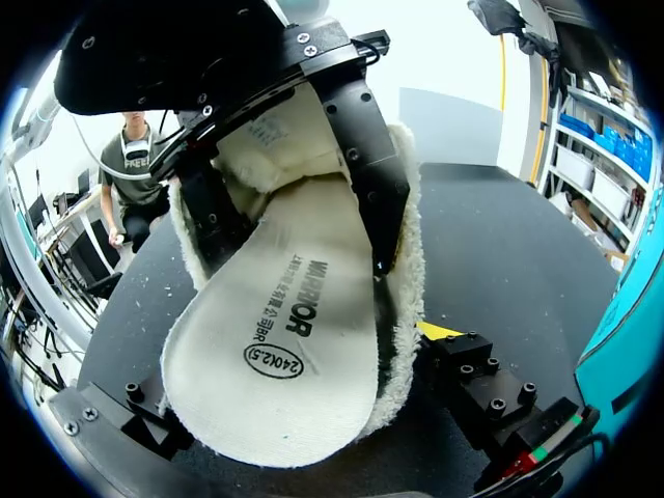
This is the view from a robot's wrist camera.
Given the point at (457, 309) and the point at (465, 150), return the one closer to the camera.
the point at (457, 309)

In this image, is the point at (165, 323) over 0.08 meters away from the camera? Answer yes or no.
yes

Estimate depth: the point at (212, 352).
around 0.061 meters

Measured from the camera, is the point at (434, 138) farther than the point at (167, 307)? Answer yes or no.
yes

